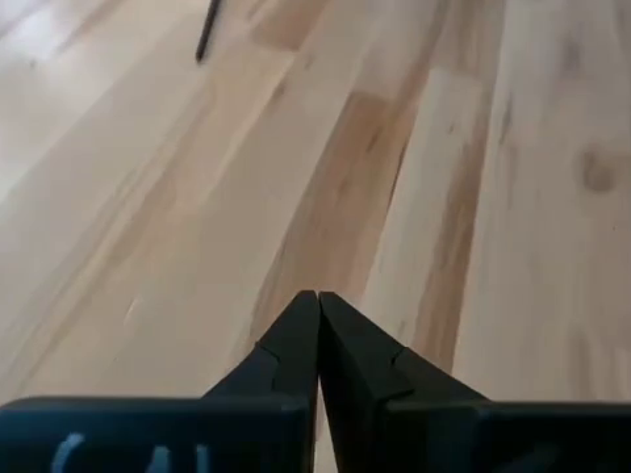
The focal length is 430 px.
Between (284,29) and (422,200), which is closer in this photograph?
(422,200)

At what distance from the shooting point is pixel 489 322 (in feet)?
0.64

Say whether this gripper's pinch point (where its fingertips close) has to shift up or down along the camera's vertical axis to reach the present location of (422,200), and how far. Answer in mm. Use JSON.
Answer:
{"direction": "up", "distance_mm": 39}

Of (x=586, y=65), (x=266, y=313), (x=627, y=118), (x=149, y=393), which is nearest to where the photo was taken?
(x=149, y=393)

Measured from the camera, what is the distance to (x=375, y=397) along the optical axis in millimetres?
62

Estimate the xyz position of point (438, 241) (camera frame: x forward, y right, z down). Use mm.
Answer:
(217, 61, 2)

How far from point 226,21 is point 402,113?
0.470ft

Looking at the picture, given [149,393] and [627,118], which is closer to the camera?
[149,393]

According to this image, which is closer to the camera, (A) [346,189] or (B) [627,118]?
(A) [346,189]

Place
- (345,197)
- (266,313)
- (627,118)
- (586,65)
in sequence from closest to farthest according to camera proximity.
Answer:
(266,313), (345,197), (627,118), (586,65)

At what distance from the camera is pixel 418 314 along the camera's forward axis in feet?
0.63

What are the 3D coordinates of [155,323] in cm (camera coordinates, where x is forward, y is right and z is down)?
(17.3, -6.7, 3.7)

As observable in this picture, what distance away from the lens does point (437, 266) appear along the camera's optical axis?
0.685 ft

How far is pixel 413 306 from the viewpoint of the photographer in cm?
19.5

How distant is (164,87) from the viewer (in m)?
0.25

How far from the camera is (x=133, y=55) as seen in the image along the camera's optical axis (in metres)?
0.27

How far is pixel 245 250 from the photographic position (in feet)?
0.65

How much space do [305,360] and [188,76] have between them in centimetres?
24.0

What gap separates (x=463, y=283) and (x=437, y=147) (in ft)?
0.29

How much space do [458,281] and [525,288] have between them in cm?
3.3

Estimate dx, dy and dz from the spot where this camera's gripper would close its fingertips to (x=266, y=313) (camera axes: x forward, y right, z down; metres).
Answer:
(0.073, -0.024, 0.013)

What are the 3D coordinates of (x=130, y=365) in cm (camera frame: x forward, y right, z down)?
(16.2, -7.3, 5.1)

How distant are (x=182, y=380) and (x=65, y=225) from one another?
3.75 inches

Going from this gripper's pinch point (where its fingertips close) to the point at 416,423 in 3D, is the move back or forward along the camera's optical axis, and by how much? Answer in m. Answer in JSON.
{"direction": "back", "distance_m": 0.059}

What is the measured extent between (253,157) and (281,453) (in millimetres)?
208

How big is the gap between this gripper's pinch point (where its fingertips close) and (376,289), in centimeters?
9.1

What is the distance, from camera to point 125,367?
162 millimetres
